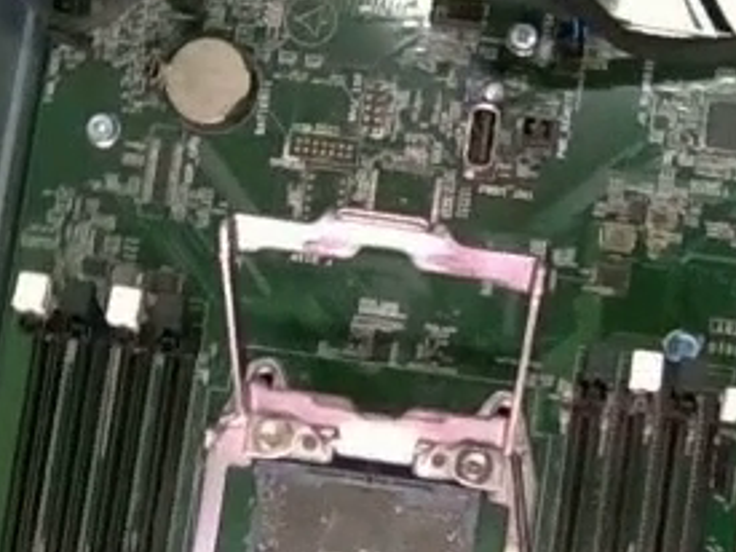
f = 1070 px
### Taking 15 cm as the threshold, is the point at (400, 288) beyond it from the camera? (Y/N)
Y

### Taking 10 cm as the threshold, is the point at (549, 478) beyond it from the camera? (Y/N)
Y

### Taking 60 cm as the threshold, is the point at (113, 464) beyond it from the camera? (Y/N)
N

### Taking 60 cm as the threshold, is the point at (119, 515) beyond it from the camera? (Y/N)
N

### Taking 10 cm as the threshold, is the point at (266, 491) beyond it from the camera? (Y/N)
Y

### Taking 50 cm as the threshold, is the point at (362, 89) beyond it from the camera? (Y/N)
N

